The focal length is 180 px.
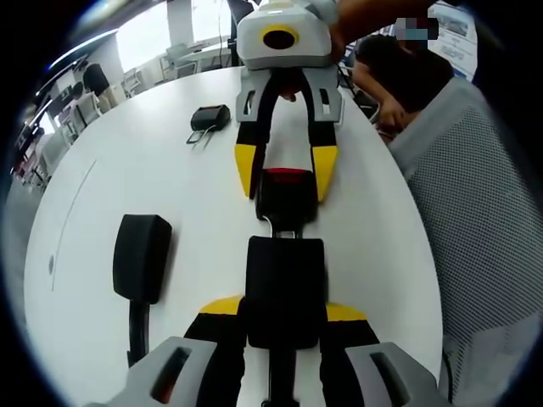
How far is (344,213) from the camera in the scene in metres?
0.159

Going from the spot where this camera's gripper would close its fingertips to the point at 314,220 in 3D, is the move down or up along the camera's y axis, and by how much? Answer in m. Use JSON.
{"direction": "up", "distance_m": 0.055}

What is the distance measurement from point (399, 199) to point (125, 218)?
27.9cm

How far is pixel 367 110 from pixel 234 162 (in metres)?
0.984

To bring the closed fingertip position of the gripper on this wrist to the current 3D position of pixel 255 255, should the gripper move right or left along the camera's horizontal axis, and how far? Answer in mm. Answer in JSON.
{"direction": "left", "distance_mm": 18}

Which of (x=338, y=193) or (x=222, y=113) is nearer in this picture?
(x=338, y=193)

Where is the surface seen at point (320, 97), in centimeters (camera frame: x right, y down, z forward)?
(3.5, -10.4, 12.8)

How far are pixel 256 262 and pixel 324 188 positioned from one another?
0.084m

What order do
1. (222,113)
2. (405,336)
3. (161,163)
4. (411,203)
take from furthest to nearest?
(222,113)
(161,163)
(411,203)
(405,336)

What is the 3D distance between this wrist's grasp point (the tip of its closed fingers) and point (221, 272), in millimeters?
54

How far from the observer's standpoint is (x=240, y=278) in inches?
5.07

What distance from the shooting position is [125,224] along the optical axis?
11.5 centimetres

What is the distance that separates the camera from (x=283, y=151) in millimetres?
198

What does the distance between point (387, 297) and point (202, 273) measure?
0.154m

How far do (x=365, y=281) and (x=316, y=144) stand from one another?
12.0 cm

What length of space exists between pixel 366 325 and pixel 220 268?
0.110 metres

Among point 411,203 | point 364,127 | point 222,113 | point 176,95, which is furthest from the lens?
point 176,95

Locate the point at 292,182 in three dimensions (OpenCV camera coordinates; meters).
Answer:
(0.010, -0.028, 0.144)

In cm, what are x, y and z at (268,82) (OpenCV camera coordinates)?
(-1.0, -12.5, 13.2)

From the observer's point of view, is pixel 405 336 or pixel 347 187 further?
pixel 347 187

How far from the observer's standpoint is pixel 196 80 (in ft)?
1.239

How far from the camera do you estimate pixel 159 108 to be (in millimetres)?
289

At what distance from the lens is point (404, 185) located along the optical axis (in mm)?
180

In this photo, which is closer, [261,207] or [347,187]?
[261,207]

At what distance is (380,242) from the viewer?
145mm

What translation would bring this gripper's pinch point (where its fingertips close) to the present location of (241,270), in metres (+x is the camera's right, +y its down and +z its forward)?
(-0.033, -0.017, 0.016)

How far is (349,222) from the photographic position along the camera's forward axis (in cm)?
15.4
